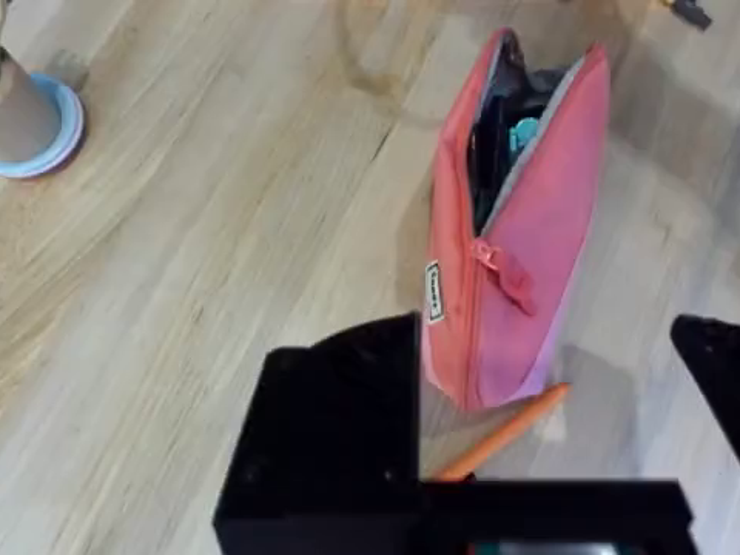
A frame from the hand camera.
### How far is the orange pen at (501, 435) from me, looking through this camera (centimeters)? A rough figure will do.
35

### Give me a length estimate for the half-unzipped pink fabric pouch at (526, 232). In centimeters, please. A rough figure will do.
23

